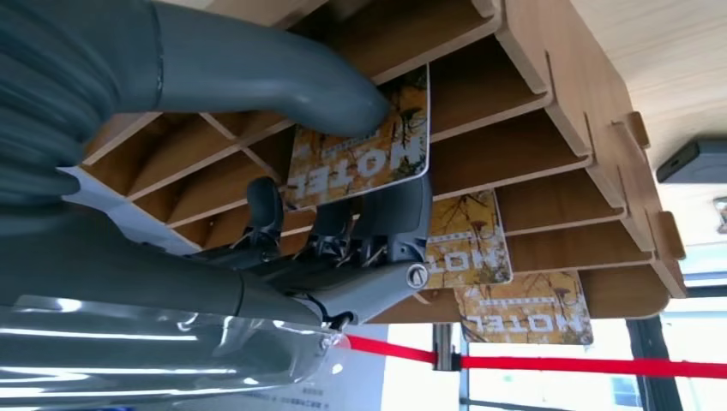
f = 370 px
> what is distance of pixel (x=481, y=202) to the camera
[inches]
Maybe 6.1 inches.
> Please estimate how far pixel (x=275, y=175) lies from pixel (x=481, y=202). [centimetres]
Somewhere around 8.8 centimetres.
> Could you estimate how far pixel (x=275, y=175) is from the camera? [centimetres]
That's 15.6 centimetres.
